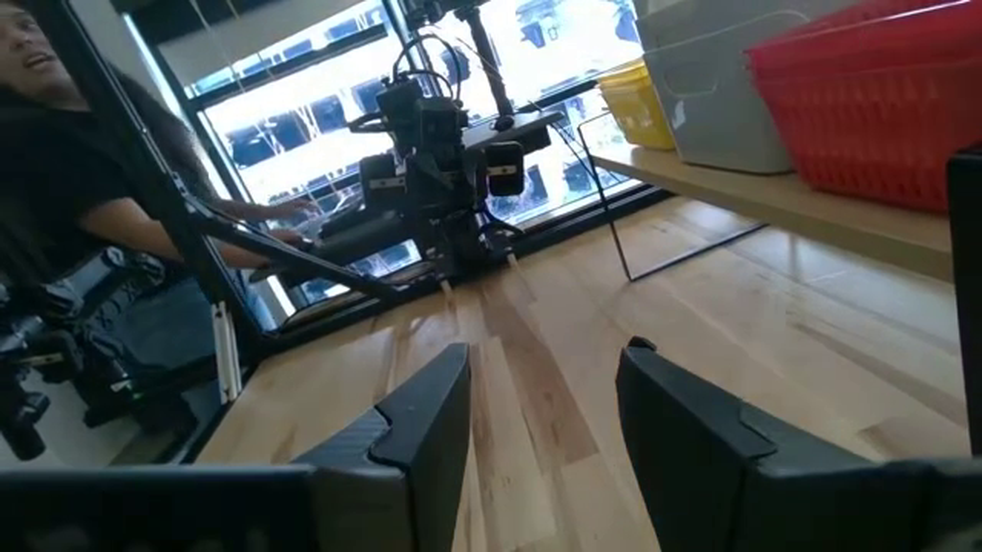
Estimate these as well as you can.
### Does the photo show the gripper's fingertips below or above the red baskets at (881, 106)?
below

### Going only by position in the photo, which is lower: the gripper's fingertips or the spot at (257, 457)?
the spot at (257, 457)

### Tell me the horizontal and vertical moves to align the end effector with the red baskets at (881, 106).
right 12.3 centimeters; up 5.1 centimeters

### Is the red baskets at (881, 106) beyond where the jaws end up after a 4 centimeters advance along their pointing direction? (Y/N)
Y

